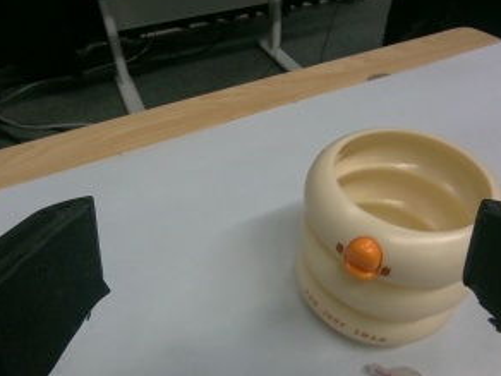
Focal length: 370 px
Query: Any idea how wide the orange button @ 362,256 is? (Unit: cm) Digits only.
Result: 1.7
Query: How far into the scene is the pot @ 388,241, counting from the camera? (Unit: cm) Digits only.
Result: 16.4
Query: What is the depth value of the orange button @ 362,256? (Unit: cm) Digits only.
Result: 16.8
